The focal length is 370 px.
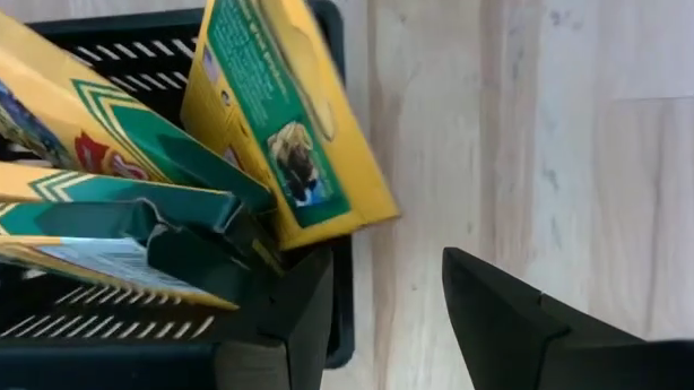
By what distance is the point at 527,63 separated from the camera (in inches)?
6.02

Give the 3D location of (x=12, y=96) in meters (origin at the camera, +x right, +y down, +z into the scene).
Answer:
(-0.087, -0.026, 0.095)

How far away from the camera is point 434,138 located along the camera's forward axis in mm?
160

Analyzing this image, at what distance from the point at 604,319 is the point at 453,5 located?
15.1cm

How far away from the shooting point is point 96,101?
0.314 ft

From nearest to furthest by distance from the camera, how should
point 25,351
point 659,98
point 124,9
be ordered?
point 25,351
point 659,98
point 124,9

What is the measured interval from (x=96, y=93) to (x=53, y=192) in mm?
28

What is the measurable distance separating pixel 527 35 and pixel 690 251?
114mm

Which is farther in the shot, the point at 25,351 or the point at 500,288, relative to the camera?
the point at 500,288

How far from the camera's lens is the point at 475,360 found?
3.29 inches

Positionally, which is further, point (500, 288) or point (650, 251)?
point (650, 251)

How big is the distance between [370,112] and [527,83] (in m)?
0.07

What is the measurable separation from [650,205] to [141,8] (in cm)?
24.3

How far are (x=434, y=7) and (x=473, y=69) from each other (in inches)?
1.24

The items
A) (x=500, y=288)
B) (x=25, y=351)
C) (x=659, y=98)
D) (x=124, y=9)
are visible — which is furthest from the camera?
(x=124, y=9)

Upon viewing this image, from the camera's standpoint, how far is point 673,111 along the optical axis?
0.15 meters

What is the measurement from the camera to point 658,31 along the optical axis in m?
0.15

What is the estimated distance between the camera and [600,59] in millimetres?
149

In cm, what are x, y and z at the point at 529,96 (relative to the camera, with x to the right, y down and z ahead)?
(7.8, -4.2, 15.4)

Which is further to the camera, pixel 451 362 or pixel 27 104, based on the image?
pixel 451 362

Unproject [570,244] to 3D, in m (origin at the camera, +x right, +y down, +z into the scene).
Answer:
(0.097, 0.022, 0.156)

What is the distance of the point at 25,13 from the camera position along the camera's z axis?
0.18 m

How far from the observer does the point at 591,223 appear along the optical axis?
154mm
